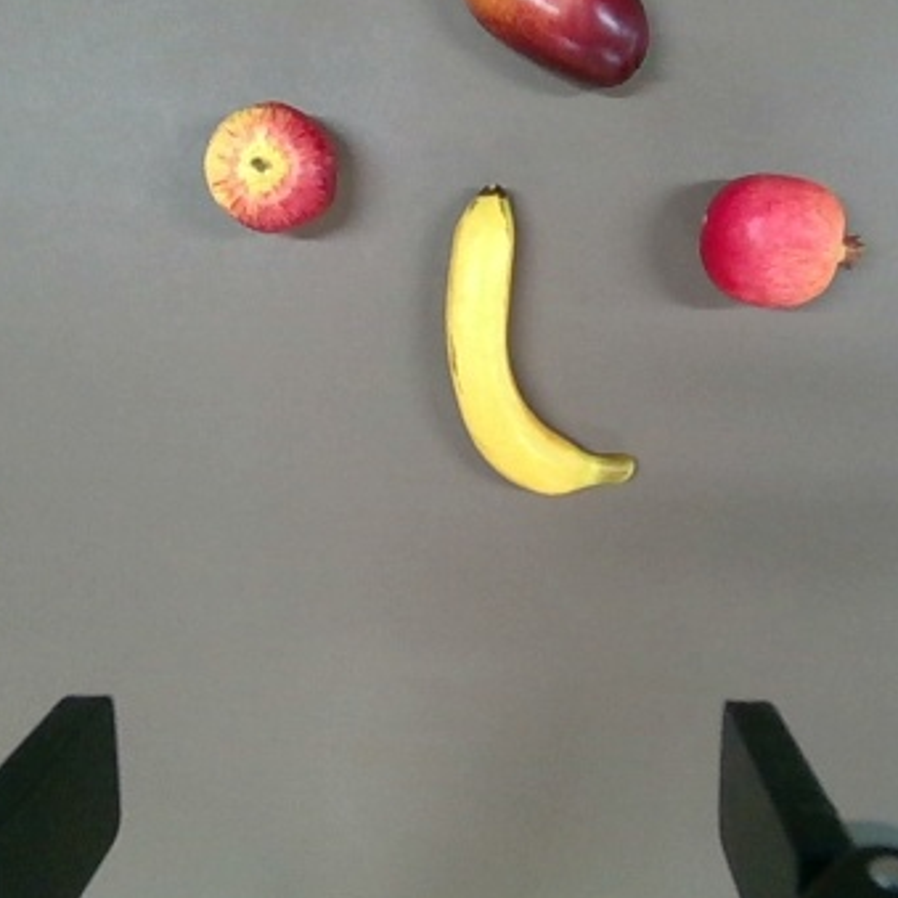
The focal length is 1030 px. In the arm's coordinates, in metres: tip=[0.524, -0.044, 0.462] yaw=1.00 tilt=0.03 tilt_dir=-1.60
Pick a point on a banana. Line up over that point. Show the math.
Banana: at (517, 446)
Spot straight below the gripper: (485, 396)
Offset right in the picture ~ 0.018 m
Offset up in the picture ~ -0.030 m
Picture right, in the arm's axes = (cos(yaw), sin(yaw)) = (cos(1.00), sin(1.00)) = (0.540, 0.841)
Picture up, in the arm's axes = (-sin(yaw), cos(yaw)) = (-0.841, 0.540)
Move = offset right * picture right + offset up * picture up = 0.018 * (0.540, 0.841) + (-0.030) * (-0.841, 0.540) = (0.035, -0.001) m
Goal = tip + move = (0.524, -0.044) + (0.035, -0.001) = (0.559, -0.045) m
Distance to move = sqrt(0.035**2 + (-0.001)**2) = 0.035 m
Lined up to begin with (within 0.02 m)? 0.035 >= 0.02, so no
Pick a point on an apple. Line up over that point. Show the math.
Apple: at (271, 162)
Spot straight below the gripper: (485, 396)
Offset right in the picture ~ -0.112 m
Offset up in the picture ~ 0.132 m
Picture right, in the arm's axes = (cos(yaw), sin(yaw)) = (cos(1.00), sin(1.00)) = (0.540, 0.841)
Picture up, in the arm's axes = (-sin(yaw), cos(yaw)) = (-0.841, 0.540)
Move = offset right * picture right + offset up * picture up = -0.112 * (0.540, 0.841) + 0.132 * (-0.841, 0.540) = (-0.171, -0.023) m
Goal = tip + move = (0.524, -0.044) + (-0.171, -0.023) = (0.353, -0.067) m
Distance to move = sqrt((-0.171)**2 + (-0.023)**2) = 0.173 m
Lined up to begin with (within 0.02 m)? 0.173 >= 0.02, so no
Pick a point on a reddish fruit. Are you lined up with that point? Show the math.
Reddish fruit: at (772, 242)
Spot straight below the gripper: (485, 396)
Offset right in the picture ~ 0.155 m
Offset up in the picture ~ 0.085 m
Picture right, in the arm's axes = (cos(yaw), sin(yaw)) = (cos(1.00), sin(1.00)) = (0.540, 0.841)
Picture up, in the arm's axes = (-sin(yaw), cos(yaw)) = (-0.841, 0.540)
Move = offset right * picture right + offset up * picture up = 0.155 * (0.540, 0.841) + 0.085 * (-0.841, 0.540) = (0.012, 0.176) m
Goal = tip + move = (0.524, -0.044) + (0.012, 0.176) = (0.536, 0.132) m
Distance to move = sqrt(0.012**2 + 0.176**2) = 0.176 m
Lined up (within 0.02 m)? 0.176 >= 0.02, so no
